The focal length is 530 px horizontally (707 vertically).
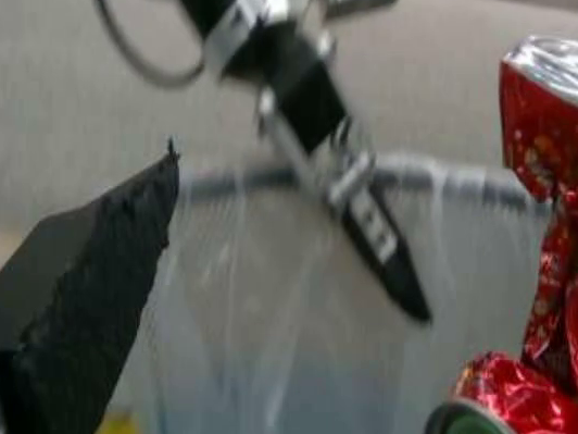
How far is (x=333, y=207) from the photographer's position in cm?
25.1

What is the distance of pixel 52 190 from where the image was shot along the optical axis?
37.61 inches

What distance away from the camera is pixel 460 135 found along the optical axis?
1.21 m

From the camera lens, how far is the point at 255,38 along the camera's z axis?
23.7 centimetres

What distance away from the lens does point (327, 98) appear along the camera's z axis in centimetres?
24.1

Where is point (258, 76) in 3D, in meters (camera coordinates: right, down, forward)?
(-0.014, -0.050, 0.249)

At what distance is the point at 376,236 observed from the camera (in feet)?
0.84

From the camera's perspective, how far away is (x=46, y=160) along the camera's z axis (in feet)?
3.40

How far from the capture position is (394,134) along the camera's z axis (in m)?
1.20

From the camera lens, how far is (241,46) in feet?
0.78
